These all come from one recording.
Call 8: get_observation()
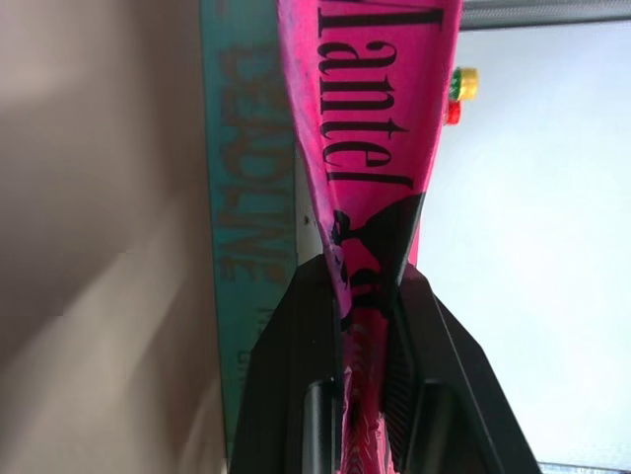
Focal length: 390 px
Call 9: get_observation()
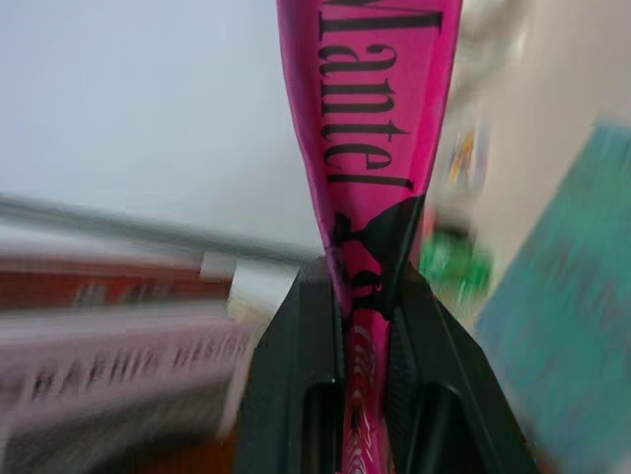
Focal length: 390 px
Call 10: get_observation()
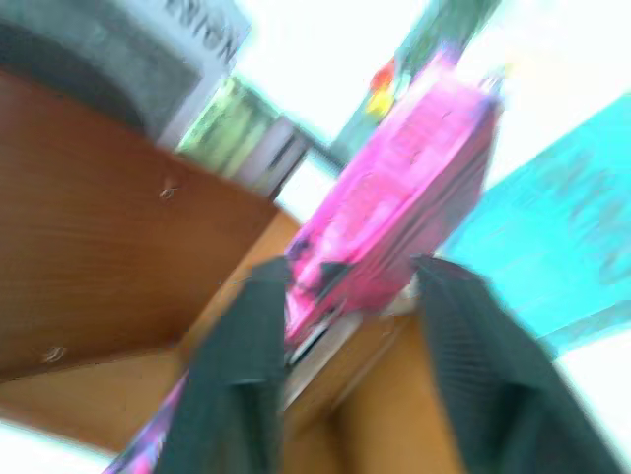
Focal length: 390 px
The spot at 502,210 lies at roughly 345 mm from the camera.
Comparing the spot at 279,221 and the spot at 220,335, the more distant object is the spot at 279,221.
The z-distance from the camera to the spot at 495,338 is 65 mm.
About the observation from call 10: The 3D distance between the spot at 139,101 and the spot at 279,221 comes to 171 mm.
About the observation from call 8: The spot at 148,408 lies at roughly 100 mm from the camera.
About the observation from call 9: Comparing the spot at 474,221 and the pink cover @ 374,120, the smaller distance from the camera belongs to the pink cover @ 374,120.
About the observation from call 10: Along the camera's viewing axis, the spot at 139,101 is 191 mm out.
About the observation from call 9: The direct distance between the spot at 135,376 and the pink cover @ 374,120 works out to 191 mm.
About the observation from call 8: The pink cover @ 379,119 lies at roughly 69 mm from the camera.
